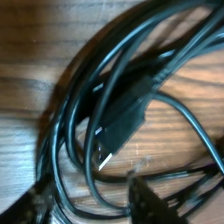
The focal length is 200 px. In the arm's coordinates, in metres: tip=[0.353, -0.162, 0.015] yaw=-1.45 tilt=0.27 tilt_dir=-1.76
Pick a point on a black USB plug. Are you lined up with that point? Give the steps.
Black USB plug: pixel (121, 125)
Spot straight below the gripper: (85, 163)
Error right in the image ≈ 0.019 m
Error up in the image ≈ 0.021 m
Image right, in the arm's axes = (cos(yaw), sin(yaw)) = (cos(-1.45), sin(-1.45)) = (0.121, -0.993)
Image up, in the arm's axes = (-sin(yaw), cos(yaw)) = (0.993, 0.121)
Move = error right * image right + error up * image up = 0.019 * (0.121, -0.993) + 0.021 * (0.993, 0.121) = (0.023, -0.016) m
Goal = tip + move = (0.353, -0.162) + (0.023, -0.016) = (0.376, -0.178) m
Length of the move = sqrt(0.023^2 + (-0.016)^2) = 0.028 m
Lined up (within 0.02 m)? 0.028 >= 0.02, so no
